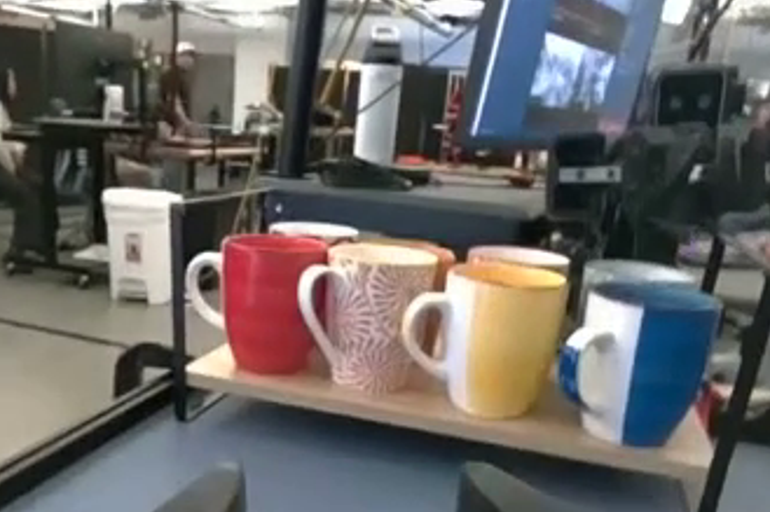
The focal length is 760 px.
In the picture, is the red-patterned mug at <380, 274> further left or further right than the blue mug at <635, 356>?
left
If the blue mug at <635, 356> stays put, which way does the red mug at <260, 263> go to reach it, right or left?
right
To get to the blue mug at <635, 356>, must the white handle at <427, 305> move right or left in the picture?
right
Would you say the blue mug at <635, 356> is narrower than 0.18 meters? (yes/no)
yes
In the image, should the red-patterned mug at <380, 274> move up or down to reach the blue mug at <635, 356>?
down
